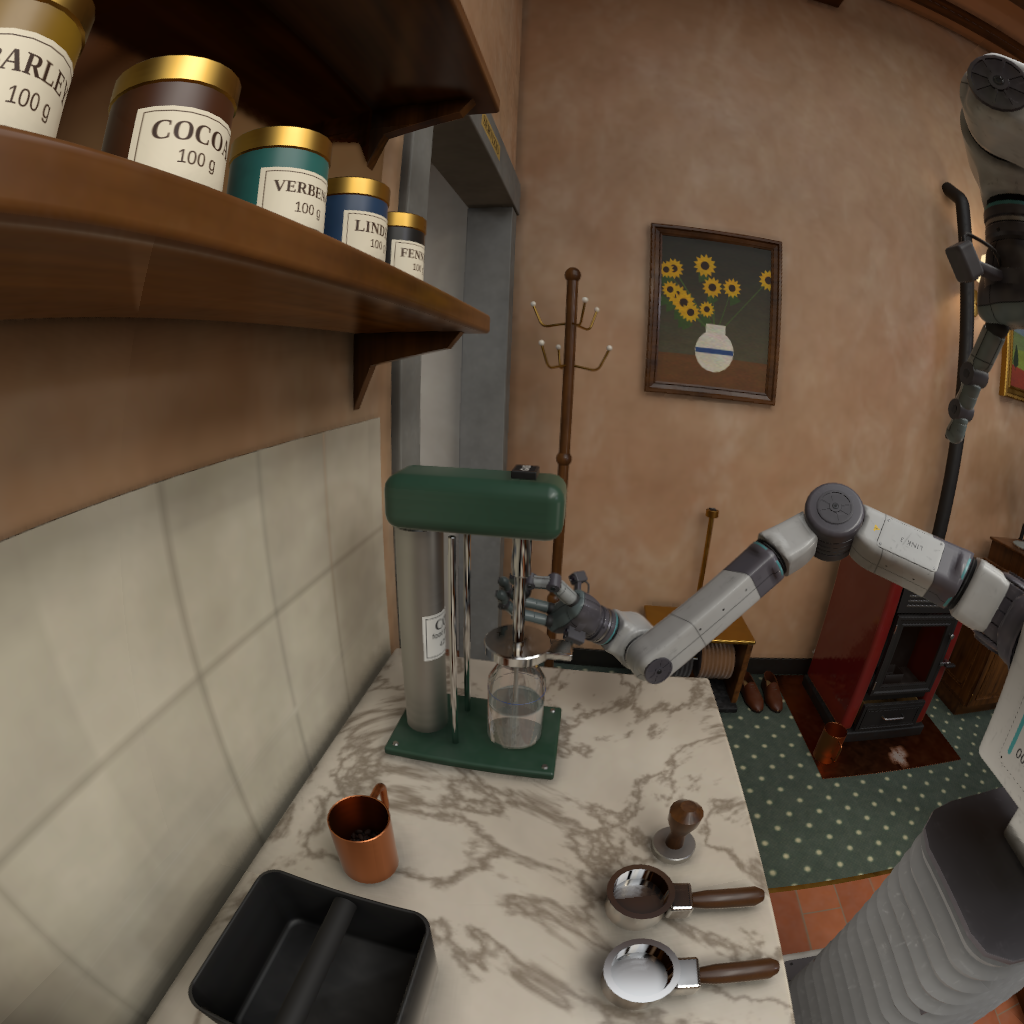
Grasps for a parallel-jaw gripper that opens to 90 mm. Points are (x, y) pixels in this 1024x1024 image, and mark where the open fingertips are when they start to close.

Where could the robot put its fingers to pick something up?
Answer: [[330, 858], [405, 841]]

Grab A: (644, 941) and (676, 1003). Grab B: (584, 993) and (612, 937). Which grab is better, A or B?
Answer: A

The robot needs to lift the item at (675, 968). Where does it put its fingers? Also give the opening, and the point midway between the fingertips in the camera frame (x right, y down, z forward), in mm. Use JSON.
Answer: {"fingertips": [[677, 1010], [689, 950]], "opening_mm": 75, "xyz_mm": [170, 464, 319]}

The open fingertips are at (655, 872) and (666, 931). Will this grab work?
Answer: Yes

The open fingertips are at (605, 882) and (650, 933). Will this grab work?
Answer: Yes

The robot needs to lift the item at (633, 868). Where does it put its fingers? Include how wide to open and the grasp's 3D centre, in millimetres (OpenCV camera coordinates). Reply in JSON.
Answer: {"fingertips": [[682, 878], [691, 929]], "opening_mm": 72, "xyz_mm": [195, 437, 414]}

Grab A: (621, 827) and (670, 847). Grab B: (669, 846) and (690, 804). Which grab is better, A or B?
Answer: B

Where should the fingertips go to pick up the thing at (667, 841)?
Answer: [[658, 816], [706, 831]]

